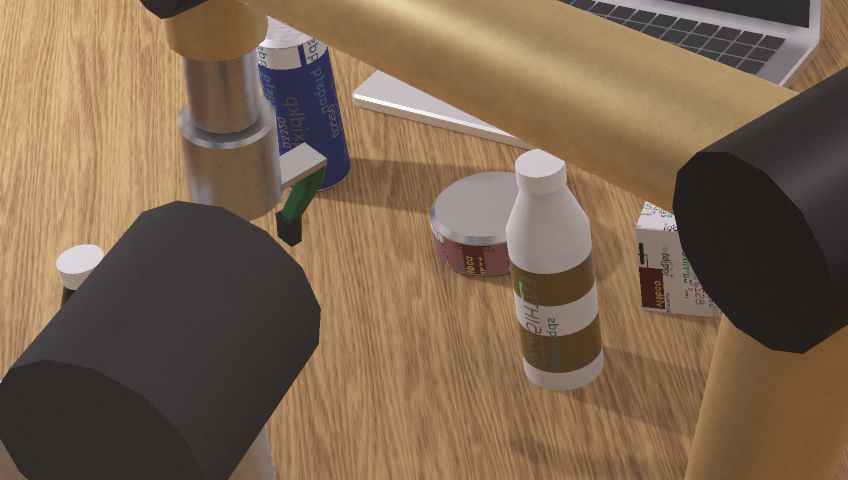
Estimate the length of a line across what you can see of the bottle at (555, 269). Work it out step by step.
True span ≈ 5.0 cm
Edges: (511, 274), (593, 265)
Span in pixels = sqrt((593 - 511)^2 + (274 - 265)^2) = 82 px
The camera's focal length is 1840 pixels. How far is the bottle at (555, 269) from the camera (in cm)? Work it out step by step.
Depth = focal length * true span / span in pixels = 1840 * 5.0 / 82 = 112.2 cm
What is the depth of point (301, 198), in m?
1.152
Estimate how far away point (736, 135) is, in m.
0.610
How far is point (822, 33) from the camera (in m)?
1.443
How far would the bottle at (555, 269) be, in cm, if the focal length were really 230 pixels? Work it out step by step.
Depth = focal length * true span / span in pixels = 230 * 5.0 / 82 = 14.0 cm
